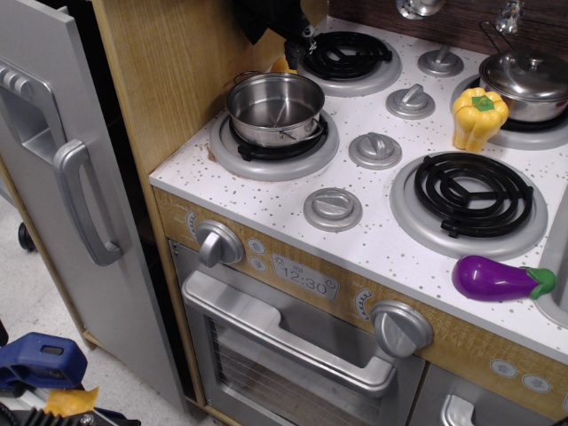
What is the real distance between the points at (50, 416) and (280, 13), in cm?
39.7
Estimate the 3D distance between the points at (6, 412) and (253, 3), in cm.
39.9
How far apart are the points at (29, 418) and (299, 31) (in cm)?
39.5
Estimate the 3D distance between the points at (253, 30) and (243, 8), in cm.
3.3
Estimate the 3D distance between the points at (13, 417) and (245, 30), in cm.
43.1
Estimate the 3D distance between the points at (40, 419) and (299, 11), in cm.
41.3
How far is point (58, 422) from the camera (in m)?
0.271
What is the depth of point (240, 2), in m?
0.546
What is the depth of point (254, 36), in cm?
58.5
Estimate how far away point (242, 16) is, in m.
0.548
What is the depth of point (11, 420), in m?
0.273
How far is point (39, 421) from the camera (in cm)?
27.2
